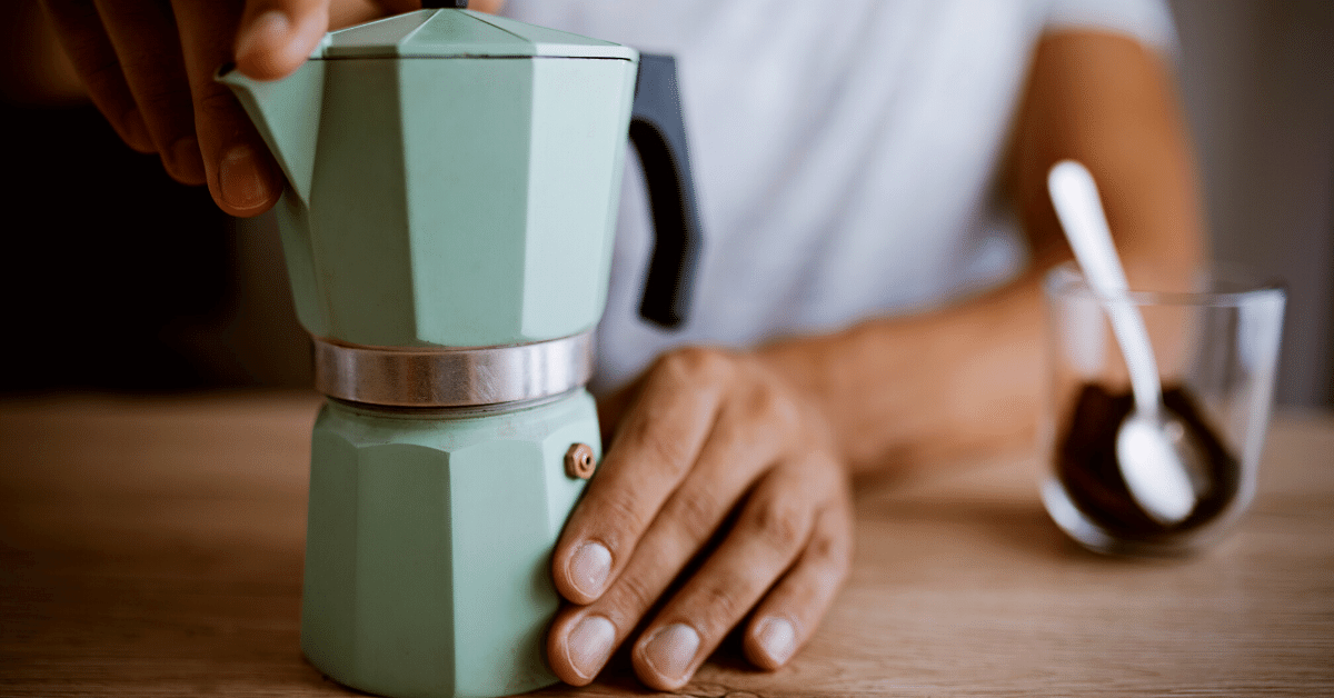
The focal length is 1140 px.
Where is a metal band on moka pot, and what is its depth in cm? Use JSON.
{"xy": [453, 372], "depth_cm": 28.1}
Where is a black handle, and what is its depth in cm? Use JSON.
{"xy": [665, 192], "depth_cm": 31.8}
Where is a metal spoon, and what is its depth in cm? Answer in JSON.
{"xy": [1148, 422], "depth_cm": 37.2}
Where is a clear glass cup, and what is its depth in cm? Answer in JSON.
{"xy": [1195, 391], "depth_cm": 37.7}
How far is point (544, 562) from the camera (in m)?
0.293
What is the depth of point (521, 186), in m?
0.270
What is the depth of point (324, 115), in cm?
26.1
